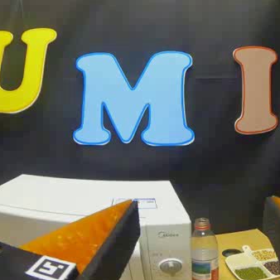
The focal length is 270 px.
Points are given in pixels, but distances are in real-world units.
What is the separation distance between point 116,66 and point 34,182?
42.4 centimetres

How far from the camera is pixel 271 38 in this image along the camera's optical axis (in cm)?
71.3

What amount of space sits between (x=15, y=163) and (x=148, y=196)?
0.49 meters

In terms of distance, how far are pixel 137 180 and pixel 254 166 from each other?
33.7 centimetres

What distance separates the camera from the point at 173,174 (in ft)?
2.48

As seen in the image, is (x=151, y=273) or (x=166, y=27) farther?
(x=166, y=27)

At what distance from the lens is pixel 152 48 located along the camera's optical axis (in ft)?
2.46

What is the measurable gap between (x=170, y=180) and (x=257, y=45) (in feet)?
1.74

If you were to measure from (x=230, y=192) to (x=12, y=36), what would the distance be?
90.0cm

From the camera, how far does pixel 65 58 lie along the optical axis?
2.545 ft

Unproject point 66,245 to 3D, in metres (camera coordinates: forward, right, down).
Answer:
(0.108, -0.034, 0.053)

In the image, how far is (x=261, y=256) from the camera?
0.57 metres

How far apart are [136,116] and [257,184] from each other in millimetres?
418

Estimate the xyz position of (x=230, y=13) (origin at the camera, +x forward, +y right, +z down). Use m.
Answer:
(0.723, 0.271, -0.449)

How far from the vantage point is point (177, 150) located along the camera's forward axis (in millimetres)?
752

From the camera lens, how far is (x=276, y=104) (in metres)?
0.72

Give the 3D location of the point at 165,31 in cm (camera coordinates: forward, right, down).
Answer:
(74.5, 6.6, -36.6)

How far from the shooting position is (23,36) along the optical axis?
0.79 meters

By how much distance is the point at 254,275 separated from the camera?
500 millimetres

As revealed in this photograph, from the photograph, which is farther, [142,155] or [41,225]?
[142,155]
